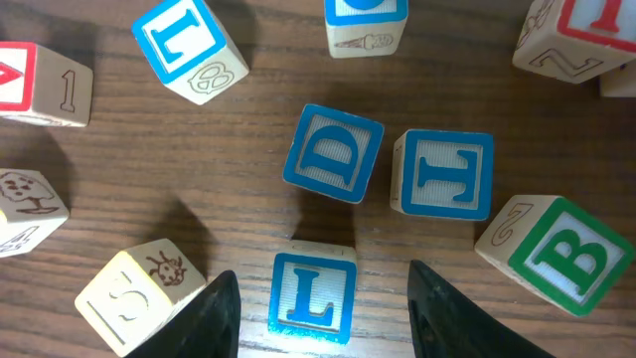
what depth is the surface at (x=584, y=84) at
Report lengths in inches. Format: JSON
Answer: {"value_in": 5.4}
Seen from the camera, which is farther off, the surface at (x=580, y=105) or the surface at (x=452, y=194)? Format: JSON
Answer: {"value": "surface at (x=580, y=105)"}
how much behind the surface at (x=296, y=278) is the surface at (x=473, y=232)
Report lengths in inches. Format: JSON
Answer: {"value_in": 0.9}
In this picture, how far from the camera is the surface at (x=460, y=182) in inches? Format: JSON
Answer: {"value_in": 4.4}
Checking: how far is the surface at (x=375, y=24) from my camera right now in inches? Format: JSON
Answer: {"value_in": 4.6}
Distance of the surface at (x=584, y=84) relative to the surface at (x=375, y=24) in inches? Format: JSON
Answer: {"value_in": 3.8}
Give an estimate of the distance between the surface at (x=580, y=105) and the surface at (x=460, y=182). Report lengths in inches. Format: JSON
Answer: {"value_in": 3.0}
